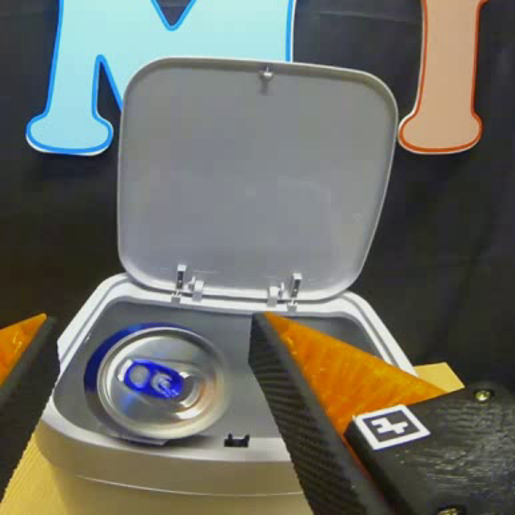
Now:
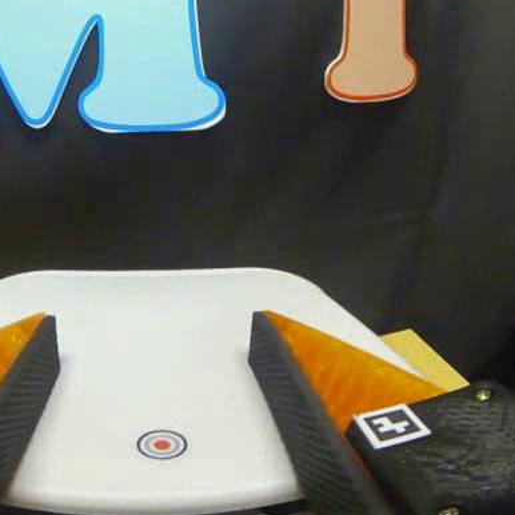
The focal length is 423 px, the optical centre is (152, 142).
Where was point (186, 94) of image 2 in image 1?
hidden
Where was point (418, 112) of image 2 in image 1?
[478, 165]
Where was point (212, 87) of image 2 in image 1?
hidden
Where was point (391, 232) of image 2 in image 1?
[442, 273]
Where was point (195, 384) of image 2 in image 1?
hidden
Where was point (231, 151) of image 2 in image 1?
hidden
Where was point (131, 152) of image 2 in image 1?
hidden
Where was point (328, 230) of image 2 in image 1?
[386, 265]
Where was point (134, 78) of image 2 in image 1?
hidden
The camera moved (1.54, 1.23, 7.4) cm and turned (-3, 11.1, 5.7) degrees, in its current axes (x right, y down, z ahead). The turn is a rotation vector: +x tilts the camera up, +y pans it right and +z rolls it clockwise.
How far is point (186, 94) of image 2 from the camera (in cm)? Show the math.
Same point in image 1: hidden, so can't triangulate
Depth ≈ 41.1 cm
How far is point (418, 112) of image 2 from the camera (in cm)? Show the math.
Same point in image 1: (478, 165)
Lens distortion: too large to triangulate
Depth ≈ 47.8 cm
